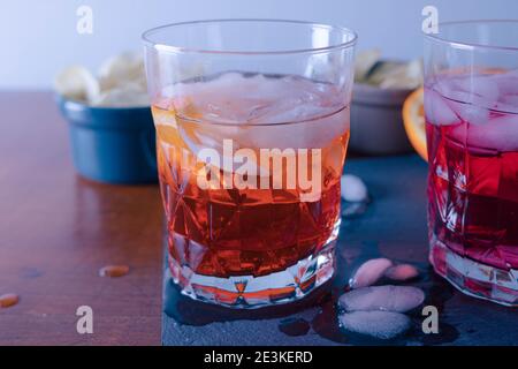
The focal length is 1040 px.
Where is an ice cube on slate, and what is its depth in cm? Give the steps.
Pixel: (382, 299)
Edge pixels: (339, 301), (424, 296)
Apparent size = sqrt((424 - 339)^2 + (301 - 296)^2) = 85 px
Physical size: about 3.6 cm
Depth = focal length * physical size / apparent size = 1040 * 3.6 / 85 = 44.0 cm
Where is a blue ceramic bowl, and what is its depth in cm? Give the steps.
Pixel: (112, 142)
Edge pixels: (58, 104), (157, 174)
Apparent size = sqrt((157 - 58)^2 + (174 - 104)^2) = 121 px
Physical size: about 6.7 cm
Depth = focal length * physical size / apparent size = 1040 * 6.7 / 121 = 57.6 cm
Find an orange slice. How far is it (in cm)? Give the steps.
Pixel: (416, 121)
Edge pixels: (413, 91), (423, 158)
Apparent size = sqrt((423 - 413)^2 + (158 - 91)^2) = 68 px
Physical size: about 3.7 cm
Depth = focal length * physical size / apparent size = 1040 * 3.7 / 68 = 56.6 cm
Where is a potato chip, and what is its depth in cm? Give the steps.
Pixel: (77, 84)
Edge pixels: (55, 77), (99, 90)
Apparent size = sqrt((99 - 55)^2 + (90 - 77)^2) = 46 px
Physical size: about 2.6 cm
Depth = focal length * physical size / apparent size = 1040 * 2.6 / 46 = 58.8 cm
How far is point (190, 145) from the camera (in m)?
0.428
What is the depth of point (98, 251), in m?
0.492
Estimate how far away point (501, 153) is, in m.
0.431
